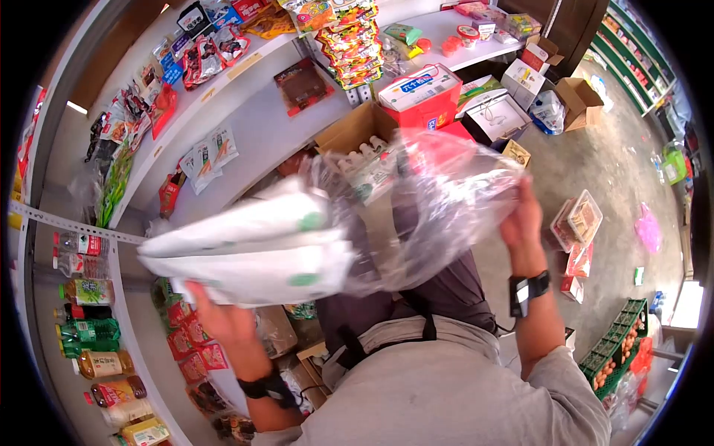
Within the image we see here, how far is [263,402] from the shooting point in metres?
0.27

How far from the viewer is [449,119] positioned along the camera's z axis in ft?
2.56

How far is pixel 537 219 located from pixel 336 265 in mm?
341

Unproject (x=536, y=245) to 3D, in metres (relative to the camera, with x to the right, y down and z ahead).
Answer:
(0.291, 0.027, 0.296)

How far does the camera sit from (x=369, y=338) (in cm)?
42.3

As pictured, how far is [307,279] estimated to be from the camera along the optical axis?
0.22 meters

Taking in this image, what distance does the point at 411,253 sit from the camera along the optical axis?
426 millimetres

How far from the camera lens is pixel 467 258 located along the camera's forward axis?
1.396 ft

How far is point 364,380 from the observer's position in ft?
0.90

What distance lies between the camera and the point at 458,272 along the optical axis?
1.388 ft

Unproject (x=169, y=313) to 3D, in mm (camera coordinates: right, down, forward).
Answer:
(-835, 371, 696)

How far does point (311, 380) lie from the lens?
720mm

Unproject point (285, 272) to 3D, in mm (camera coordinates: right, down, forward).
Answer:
(-73, 42, 215)

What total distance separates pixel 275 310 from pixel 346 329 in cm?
53.0
